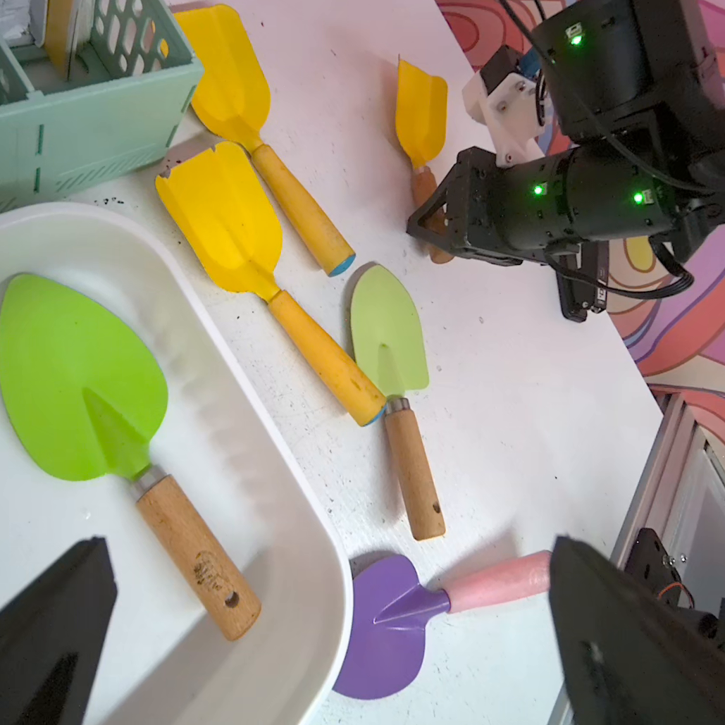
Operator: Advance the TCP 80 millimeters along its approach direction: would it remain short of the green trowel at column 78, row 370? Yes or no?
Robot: yes
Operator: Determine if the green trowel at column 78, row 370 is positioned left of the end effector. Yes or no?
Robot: yes
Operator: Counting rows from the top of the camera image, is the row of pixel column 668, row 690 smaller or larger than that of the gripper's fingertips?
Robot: The row number is larger for pixel column 668, row 690.
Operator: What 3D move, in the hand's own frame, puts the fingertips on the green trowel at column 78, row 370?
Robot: It's 0.131 meters to the left, 0.056 meters down and 0.145 meters forward in the gripper's frame.
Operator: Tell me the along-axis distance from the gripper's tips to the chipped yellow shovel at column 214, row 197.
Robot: Still 0.249 meters.
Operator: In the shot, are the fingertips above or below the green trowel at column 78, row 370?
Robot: In the shot, the fingertips are below the green trowel at column 78, row 370.
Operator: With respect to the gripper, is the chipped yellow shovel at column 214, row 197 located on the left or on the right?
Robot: Left for the chipped yellow shovel at column 214, row 197.
